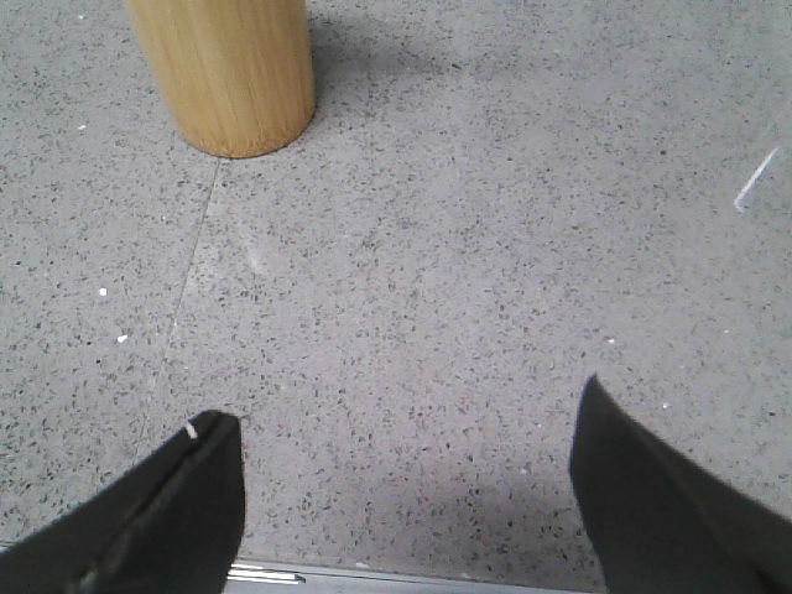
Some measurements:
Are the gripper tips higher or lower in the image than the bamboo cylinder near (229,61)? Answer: lower
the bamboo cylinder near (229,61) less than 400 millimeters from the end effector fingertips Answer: yes
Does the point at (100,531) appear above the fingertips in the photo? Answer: no
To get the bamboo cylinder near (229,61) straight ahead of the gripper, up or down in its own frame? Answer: up
